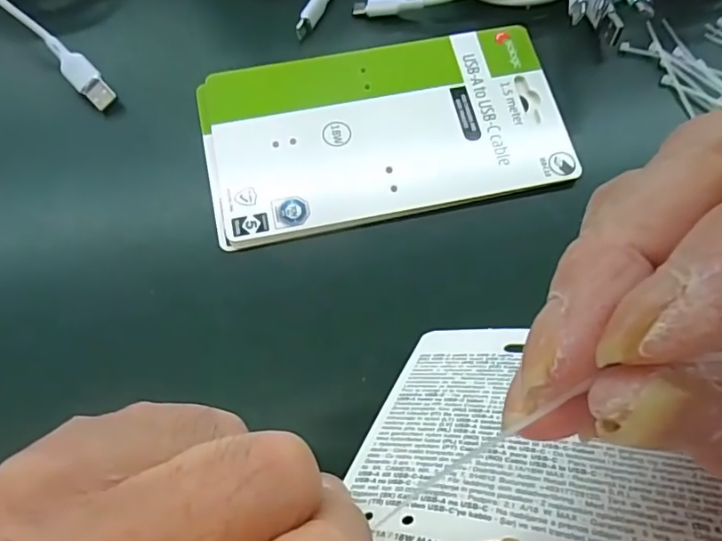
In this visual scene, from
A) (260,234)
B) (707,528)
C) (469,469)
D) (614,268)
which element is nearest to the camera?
(614,268)

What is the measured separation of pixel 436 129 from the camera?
282mm

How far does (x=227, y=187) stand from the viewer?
0.886ft

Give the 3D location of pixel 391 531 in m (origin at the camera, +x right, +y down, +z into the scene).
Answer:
(0.007, 0.063, 0.134)

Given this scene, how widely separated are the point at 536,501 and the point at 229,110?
231 millimetres

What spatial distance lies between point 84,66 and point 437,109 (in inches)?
7.12

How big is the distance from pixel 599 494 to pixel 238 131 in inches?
8.89

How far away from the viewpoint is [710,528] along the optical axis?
122mm

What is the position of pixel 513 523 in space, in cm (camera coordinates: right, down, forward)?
(3.6, 6.0, 13.1)

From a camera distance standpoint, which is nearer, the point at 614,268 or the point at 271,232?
the point at 614,268

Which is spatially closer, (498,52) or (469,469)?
(469,469)

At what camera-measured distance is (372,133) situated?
281mm

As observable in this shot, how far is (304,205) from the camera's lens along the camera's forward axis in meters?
0.269

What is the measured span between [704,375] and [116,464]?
10.5 cm

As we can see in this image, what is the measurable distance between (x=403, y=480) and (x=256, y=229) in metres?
0.151

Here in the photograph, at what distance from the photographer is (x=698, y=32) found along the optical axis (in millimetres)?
309

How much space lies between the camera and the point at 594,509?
0.131 m

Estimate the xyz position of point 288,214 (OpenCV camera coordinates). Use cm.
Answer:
(-3.5, -2.7, 26.6)

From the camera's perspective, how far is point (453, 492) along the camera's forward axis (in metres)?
0.142

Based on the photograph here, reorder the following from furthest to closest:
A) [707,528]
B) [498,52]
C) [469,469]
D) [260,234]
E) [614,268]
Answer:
[498,52] > [260,234] > [469,469] > [707,528] > [614,268]

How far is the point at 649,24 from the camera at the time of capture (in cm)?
29.8

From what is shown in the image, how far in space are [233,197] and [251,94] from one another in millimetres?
59

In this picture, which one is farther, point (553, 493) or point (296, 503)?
point (553, 493)
